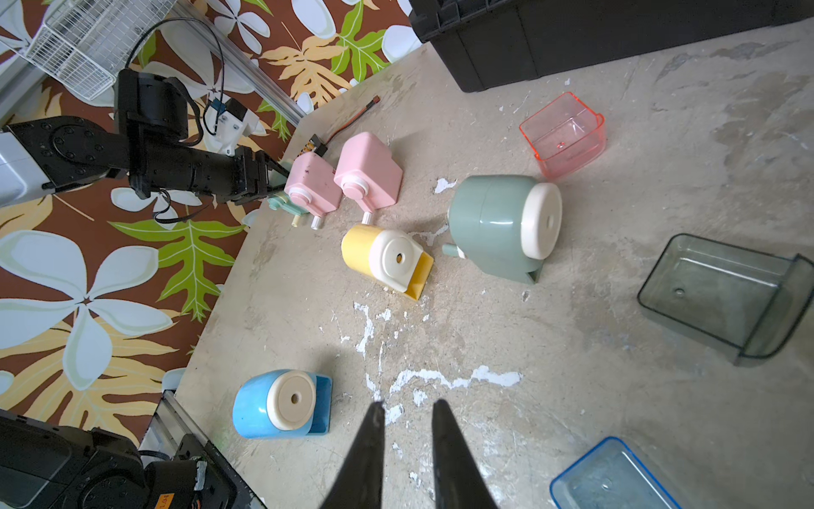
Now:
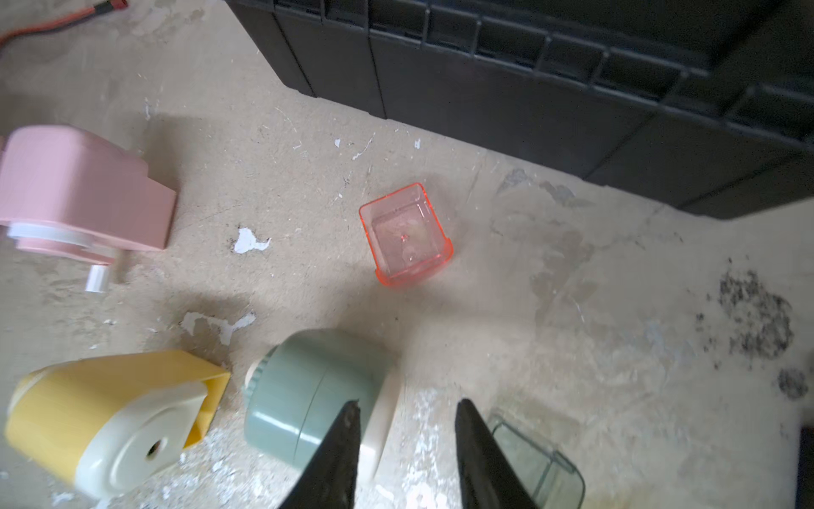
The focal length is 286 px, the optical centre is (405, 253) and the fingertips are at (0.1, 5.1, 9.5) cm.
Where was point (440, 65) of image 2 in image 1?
out of view
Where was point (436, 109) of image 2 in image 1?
[577, 39]
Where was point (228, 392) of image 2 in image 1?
[432, 273]
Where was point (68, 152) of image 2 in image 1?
[365, 141]
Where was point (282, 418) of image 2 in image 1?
[467, 215]
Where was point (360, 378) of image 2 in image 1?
[516, 181]
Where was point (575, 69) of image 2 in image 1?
out of view
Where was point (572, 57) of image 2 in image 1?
out of view
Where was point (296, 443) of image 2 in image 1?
[478, 226]
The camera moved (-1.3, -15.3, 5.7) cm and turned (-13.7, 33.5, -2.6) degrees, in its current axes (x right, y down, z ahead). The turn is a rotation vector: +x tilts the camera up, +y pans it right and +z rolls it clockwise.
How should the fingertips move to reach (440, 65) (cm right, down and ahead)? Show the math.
In image 1: out of view, so can't triangulate
Depth ≈ 17.2 cm
Right of the camera ≈ 2.1 cm
Down from the camera ≈ -10.5 cm
From the fingertips = (right, down, depth) - fingertips = (2.1, -10.5, 17.2) - (0.1, 5.1, 9.5) = (2.0, -15.6, 7.7) cm
Between the fingers? no
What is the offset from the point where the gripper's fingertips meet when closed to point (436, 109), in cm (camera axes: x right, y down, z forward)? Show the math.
In image 1: (577, 39)
Lens distortion: small, but non-square pixels can throw off triangulation
Depth ≈ 21.5 cm
Right of the camera ≈ 2.3 cm
Down from the camera ≈ -10.1 cm
From the fingertips = (right, down, depth) - fingertips = (2.3, -10.1, 21.5) - (0.1, 5.1, 9.5) = (2.2, -15.2, 12.0) cm
Between the fingers? no
